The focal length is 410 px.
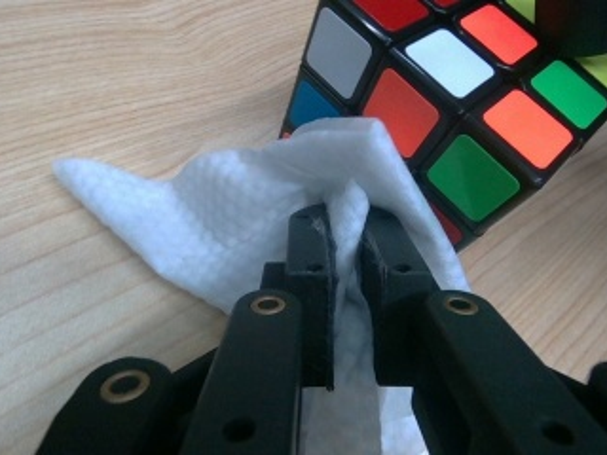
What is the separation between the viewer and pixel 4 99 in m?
0.114

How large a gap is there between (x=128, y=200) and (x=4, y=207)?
0.033m

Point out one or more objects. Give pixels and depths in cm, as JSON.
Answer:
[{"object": "white wipe", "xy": [213, 217], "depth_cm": 9.8}, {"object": "bunched cloth", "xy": [349, 232], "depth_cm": 8.6}]

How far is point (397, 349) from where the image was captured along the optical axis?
73mm

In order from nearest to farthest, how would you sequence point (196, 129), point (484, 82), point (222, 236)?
1. point (484, 82)
2. point (222, 236)
3. point (196, 129)

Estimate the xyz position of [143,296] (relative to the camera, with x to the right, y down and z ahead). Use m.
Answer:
(-0.039, 0.017, 0.100)

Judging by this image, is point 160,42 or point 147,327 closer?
point 147,327

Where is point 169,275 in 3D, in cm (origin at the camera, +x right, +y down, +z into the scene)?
(-3.2, 1.2, 9.9)

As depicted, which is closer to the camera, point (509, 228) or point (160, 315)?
point (160, 315)

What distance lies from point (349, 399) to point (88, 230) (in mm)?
75

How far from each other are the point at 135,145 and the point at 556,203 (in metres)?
0.146

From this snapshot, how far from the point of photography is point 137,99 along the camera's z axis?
0.125 metres

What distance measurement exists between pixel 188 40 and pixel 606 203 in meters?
0.166

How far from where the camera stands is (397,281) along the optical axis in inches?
2.77

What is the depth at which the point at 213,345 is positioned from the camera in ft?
0.325

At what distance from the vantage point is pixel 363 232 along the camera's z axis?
86 millimetres

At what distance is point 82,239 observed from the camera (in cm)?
10.2

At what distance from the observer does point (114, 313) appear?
0.317 ft
